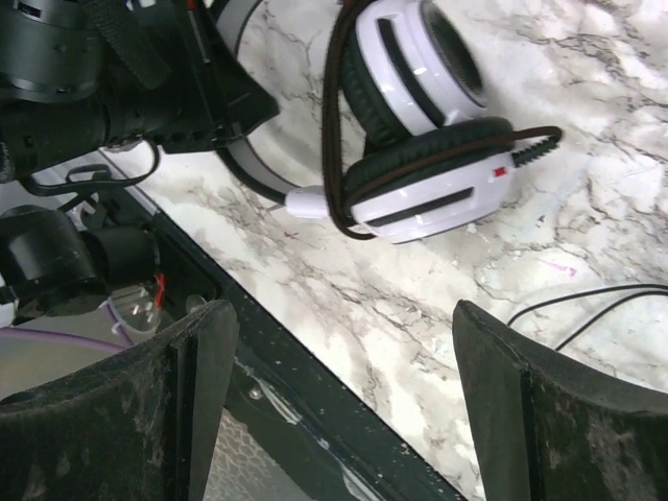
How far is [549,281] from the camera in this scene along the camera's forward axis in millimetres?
293

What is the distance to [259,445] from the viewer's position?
455mm

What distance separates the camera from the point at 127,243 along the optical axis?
440 mm

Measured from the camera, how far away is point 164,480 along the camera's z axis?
98 millimetres

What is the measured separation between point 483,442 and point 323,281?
0.277 meters

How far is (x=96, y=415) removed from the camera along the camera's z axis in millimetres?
74

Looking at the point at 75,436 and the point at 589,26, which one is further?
the point at 589,26

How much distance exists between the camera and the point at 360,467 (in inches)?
15.76

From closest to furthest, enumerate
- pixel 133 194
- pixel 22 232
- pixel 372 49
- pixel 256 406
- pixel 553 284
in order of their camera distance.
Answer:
pixel 372 49 → pixel 553 284 → pixel 22 232 → pixel 256 406 → pixel 133 194

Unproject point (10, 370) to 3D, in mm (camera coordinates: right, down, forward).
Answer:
(-474, 176, 684)

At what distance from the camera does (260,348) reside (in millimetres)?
435

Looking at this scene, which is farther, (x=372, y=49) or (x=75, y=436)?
(x=372, y=49)

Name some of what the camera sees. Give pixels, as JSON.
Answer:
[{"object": "dark cord", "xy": [331, 104]}]

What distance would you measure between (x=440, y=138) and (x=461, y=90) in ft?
0.099

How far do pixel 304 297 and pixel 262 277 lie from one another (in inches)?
1.83

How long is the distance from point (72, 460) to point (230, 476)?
47.6 centimetres

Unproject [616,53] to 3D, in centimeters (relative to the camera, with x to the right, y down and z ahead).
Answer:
(16.4, -11.4, 25.2)

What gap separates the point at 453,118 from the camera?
23.5 cm
